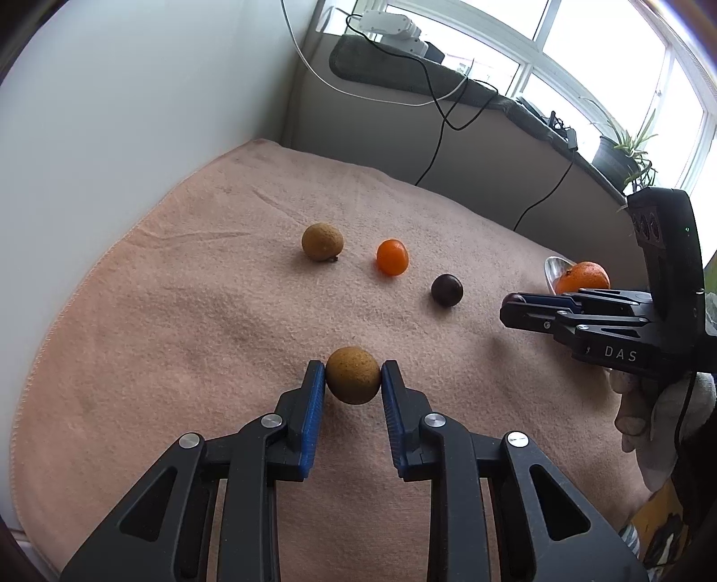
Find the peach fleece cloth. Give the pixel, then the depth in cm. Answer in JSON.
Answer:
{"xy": [179, 314], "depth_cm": 13.1}

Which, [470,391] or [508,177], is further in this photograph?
[508,177]

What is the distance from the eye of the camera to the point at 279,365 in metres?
0.133

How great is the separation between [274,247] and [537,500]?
20.0 cm

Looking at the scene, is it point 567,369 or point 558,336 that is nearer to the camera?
point 558,336

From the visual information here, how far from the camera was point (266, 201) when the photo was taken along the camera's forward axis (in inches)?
8.97

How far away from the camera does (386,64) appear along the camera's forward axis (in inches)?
12.89

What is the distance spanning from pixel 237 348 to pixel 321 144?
17.25 inches

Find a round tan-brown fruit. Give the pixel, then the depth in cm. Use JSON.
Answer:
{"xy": [353, 375], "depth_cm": 11.2}

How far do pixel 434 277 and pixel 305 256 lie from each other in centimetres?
10.8

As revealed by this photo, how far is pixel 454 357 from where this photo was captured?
17.0cm

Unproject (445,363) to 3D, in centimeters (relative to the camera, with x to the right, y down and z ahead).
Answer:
(5.7, 4.1, 16.3)

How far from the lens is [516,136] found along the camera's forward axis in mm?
376

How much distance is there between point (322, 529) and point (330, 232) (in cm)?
17.5

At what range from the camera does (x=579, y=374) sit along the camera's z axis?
0.196 metres

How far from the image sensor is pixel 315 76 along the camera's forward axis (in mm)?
355

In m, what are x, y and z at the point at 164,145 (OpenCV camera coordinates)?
(-0.146, -0.117, 0.151)

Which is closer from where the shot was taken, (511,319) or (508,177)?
(511,319)

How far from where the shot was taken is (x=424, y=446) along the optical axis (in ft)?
0.232
